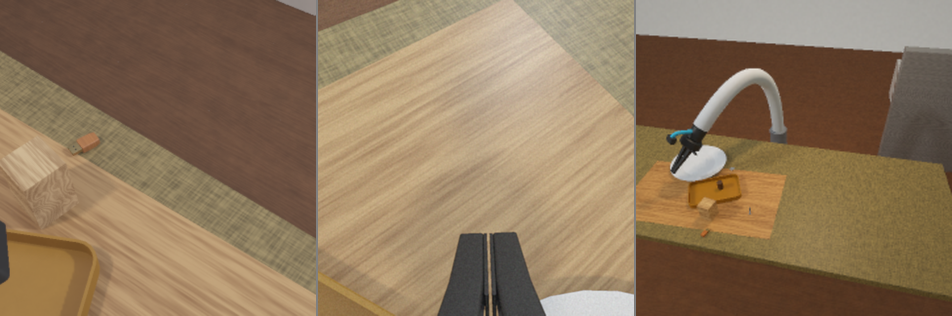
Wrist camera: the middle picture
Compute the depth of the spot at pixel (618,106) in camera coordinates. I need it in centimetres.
About 28.8 centimetres.

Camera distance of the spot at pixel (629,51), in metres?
About 0.316 metres.

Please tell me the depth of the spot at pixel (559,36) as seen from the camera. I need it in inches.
About 12.4 inches.

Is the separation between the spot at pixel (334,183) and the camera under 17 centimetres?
No.

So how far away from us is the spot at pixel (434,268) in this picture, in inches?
About 8.7 inches.

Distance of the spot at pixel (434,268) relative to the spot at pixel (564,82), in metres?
About 0.184 metres.

